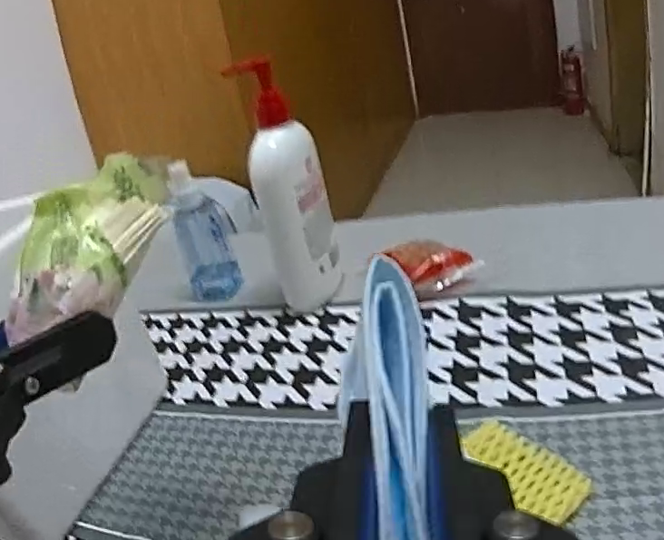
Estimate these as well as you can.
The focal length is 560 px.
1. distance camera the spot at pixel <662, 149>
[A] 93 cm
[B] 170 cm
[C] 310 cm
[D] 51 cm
[B]
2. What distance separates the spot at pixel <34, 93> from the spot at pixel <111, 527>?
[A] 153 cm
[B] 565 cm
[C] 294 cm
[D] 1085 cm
[A]
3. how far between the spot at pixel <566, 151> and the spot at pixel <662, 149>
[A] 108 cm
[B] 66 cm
[A]
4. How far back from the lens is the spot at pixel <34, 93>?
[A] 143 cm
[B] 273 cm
[A]
